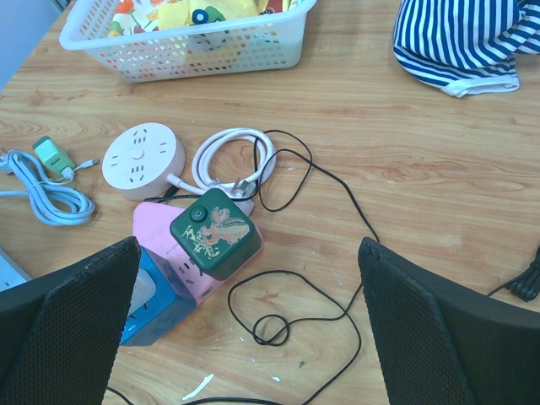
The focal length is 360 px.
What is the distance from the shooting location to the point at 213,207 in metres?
0.303

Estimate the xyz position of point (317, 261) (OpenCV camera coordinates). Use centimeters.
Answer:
(4.6, 5.8, 35.6)

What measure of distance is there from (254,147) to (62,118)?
0.342 meters

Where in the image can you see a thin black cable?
(316,288)

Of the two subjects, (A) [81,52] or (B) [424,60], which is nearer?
(B) [424,60]

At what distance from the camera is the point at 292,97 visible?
47.1 centimetres

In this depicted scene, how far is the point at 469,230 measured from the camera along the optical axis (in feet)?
1.111

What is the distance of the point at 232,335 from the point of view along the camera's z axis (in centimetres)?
34.0

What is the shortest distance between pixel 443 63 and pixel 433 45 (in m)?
0.026

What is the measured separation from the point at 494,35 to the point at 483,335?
41.2 cm

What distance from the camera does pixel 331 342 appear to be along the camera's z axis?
0.318 metres

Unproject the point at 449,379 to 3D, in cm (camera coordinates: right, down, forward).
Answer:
(3.8, 3.8, 7.8)

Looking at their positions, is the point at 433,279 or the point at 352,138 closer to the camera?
the point at 433,279

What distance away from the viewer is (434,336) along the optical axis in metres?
0.085

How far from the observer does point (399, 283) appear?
0.348 feet

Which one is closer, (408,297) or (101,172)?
(408,297)

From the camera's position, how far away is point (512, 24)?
1.189 feet

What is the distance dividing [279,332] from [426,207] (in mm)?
186
